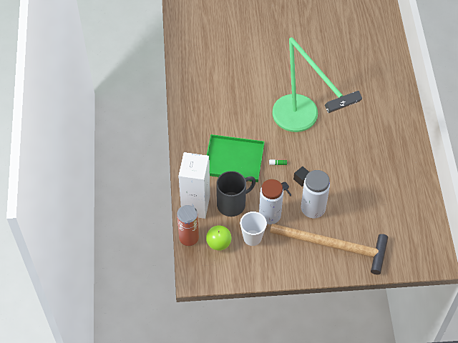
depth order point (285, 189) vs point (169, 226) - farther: point (169, 226)
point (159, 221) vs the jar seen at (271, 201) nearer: jar seen at (271, 201)
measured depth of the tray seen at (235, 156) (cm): 265
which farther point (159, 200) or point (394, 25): point (159, 200)
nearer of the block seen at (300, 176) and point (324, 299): block seen at (300, 176)
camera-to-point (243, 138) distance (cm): 267
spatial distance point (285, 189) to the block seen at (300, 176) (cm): 6
